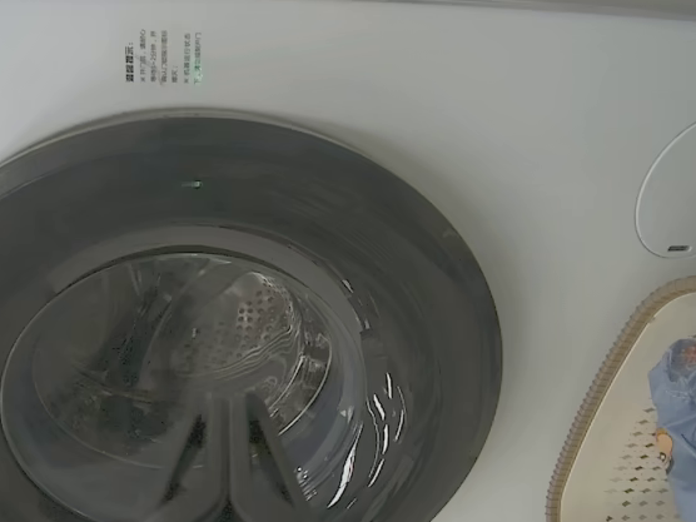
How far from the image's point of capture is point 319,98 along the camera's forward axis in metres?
0.394

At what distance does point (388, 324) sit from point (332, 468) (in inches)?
6.16

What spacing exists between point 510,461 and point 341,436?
0.161 metres

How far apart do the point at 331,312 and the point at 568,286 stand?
185 millimetres

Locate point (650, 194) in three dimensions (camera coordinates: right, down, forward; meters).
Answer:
(0.210, -0.045, 0.497)

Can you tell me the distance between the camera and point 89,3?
0.332 m

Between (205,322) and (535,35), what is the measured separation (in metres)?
0.298

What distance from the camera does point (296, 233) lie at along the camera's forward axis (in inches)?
15.64

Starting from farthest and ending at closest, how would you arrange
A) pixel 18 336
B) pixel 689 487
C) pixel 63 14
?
pixel 689 487 → pixel 18 336 → pixel 63 14

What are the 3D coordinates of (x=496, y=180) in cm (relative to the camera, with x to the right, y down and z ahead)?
(9.7, -5.3, 45.6)

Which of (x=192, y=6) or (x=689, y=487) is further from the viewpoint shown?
(x=689, y=487)

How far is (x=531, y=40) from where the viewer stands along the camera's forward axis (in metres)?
0.420

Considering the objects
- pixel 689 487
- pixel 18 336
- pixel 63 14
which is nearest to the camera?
pixel 63 14

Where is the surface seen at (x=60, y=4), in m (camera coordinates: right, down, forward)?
(-0.159, -0.145, 0.327)

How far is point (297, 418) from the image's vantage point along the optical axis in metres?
0.538

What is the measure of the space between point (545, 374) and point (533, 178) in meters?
0.177

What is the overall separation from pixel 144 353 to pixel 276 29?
265 millimetres

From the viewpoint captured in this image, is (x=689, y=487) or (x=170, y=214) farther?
(x=689, y=487)

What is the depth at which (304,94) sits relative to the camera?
0.391 metres

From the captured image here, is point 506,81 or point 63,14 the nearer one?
point 63,14

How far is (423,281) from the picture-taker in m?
0.427

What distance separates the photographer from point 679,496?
495mm

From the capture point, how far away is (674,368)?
39.3 centimetres
